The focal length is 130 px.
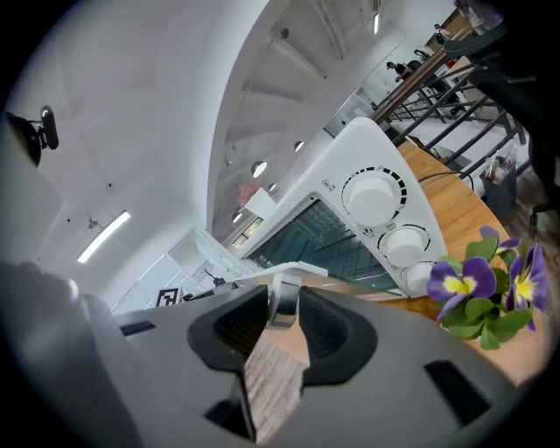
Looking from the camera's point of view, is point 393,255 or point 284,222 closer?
point 393,255

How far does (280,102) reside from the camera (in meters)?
2.988

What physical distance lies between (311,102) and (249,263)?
538.9 cm

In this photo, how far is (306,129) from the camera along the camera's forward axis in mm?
4544

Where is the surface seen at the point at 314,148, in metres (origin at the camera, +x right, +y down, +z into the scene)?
(1.326, -3.149, 5.164)

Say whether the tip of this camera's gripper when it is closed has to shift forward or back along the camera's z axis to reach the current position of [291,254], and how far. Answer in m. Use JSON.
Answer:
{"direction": "forward", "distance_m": 0.346}

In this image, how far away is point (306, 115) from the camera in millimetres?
4044

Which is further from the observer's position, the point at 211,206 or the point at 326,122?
the point at 326,122

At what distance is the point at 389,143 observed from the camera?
0.070 meters

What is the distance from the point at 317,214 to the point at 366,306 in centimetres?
40.5

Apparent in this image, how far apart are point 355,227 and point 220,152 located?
6.357ft

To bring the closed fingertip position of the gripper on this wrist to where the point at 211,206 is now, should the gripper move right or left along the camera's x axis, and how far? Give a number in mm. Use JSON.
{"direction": "left", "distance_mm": 1452}

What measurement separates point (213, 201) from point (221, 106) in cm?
177.6

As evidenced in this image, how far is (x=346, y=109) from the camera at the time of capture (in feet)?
12.181

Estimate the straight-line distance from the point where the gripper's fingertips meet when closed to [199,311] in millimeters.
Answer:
63

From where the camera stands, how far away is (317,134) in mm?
4756

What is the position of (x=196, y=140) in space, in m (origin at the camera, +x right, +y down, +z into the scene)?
(-1.133, -1.060, 1.379)

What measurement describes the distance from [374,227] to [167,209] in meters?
3.850

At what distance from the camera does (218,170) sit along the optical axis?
5.959ft

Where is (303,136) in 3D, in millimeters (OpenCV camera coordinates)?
(796, -3449, 4808)

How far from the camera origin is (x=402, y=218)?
0.300 feet

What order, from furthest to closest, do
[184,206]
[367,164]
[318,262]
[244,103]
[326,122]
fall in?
1. [326,122]
2. [184,206]
3. [244,103]
4. [318,262]
5. [367,164]

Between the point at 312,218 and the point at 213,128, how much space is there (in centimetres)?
151.0

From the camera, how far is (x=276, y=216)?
0.557ft

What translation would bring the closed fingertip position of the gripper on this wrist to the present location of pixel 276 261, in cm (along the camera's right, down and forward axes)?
(-1.4, 7.4, 30.8)

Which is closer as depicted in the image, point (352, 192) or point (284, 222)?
point (352, 192)

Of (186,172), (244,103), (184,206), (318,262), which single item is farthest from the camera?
(184,206)
